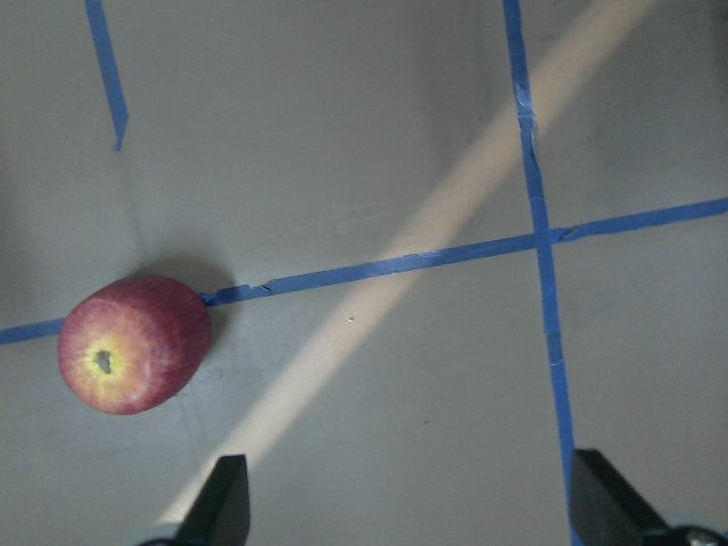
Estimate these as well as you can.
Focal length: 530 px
**How far forward, along the gripper's axis, is the red apple at <134, 340> from the tips of the jaws? (Unit: cm)**
11.6 centimeters.

**What left/right and up/down correction puts the red apple at <134, 340> dead ahead of the jaws? (Unit: cm)**
13.2 centimeters left; 1.0 centimeters up.

